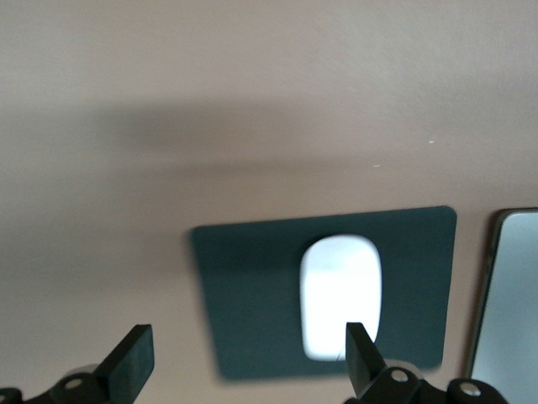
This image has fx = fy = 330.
Input: How far to the side of the end effector does the mouse lie?
Output: Right: 6.7cm.
Input: what's the forward distance to the mouse from the fingertips along the approach axis
Output: 10.4cm.
